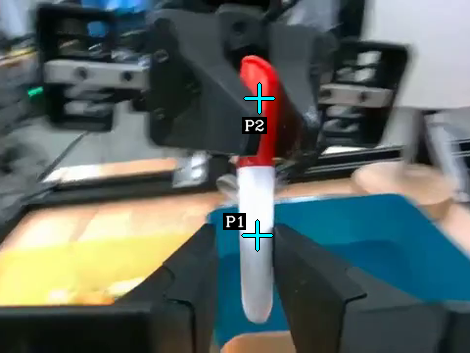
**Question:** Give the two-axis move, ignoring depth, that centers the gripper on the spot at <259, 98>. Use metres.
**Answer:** 0.005 meters right; 0.045 meters up

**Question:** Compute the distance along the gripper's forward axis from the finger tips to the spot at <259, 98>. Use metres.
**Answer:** roughly 0.005 meters

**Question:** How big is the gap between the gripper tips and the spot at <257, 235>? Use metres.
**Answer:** roughly 0.009 meters

